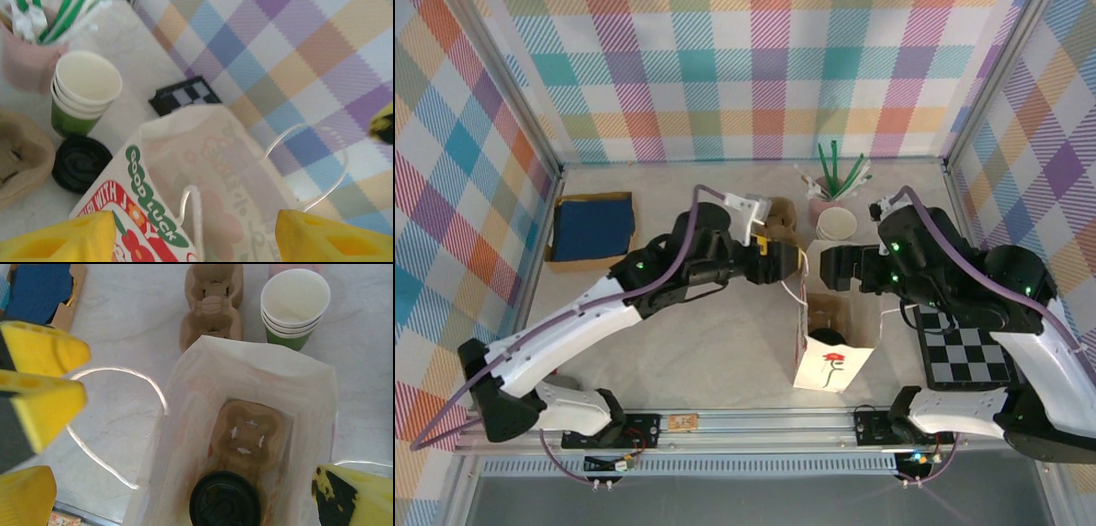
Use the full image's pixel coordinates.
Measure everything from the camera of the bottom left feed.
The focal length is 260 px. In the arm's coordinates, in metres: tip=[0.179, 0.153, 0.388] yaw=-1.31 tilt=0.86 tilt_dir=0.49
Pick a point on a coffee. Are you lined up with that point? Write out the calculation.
Coffee: pixel (224, 507)
Where the gripper would land if it went straight down: (235, 481)
Offset right in the image ≈ -0.015 m
Offset up in the image ≈ -0.029 m
Image right, in the arm's axes = (cos(yaw), sin(yaw)) = (cos(-1.31), sin(-1.31)) = (0.258, -0.966)
Image up, in the arm's axes = (-sin(yaw), cos(yaw)) = (0.966, 0.258)
Move = offset right · image right + offset up · image up = -0.015 · (0.258, -0.966) + (-0.029) · (0.966, 0.258) = (-0.032, 0.007) m
New position = tip + move = (0.179, 0.153) + (-0.032, 0.007) = (0.147, 0.160) m
Distance to move = √((-0.032)² + 0.007²) = 0.033 m
Lined up (within 0.02 m)? 0.033 ≥ 0.02, so no
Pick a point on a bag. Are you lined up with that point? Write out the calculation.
Bag: pixel (261, 367)
Where the gripper would land if it went straight down: (235, 481)
Offset right in the image ≈ 0.041 m
Offset up in the image ≈ 0.102 m
Image right, in the arm's axes = (cos(yaw), sin(yaw)) = (cos(-1.31), sin(-1.31)) = (0.258, -0.966)
Image up, in the arm's axes = (-sin(yaw), cos(yaw)) = (0.966, 0.258)
Move = offset right · image right + offset up · image up = 0.041 · (0.258, -0.966) + 0.102 · (0.966, 0.258) = (0.109, -0.013) m
New position = tip + move = (0.179, 0.153) + (0.109, -0.013) = (0.288, 0.140) m
Distance to move = √(0.109² + (-0.013)²) = 0.110 m
Lined up (within 0.02 m)? 0.110 ≥ 0.02, so no
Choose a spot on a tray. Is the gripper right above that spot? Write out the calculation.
Tray: pixel (212, 301)
Where the gripper would land if it went straight down: (235, 481)
Offset right in the image ≈ -0.016 m
Offset up in the image ≈ 0.298 m
Image right, in the arm's axes = (cos(yaw), sin(yaw)) = (cos(-1.31), sin(-1.31)) = (0.258, -0.966)
Image up, in the arm's axes = (-sin(yaw), cos(yaw)) = (0.966, 0.258)
Move = offset right · image right + offset up · image up = -0.016 · (0.258, -0.966) + 0.298 · (0.966, 0.258) = (0.284, 0.092) m
New position = tip + move = (0.179, 0.153) + (0.284, 0.092) = (0.463, 0.245) m
Distance to move = √(0.284² + 0.092²) = 0.299 m
Lined up (within 0.02 m)? 0.299 ≥ 0.02, so no
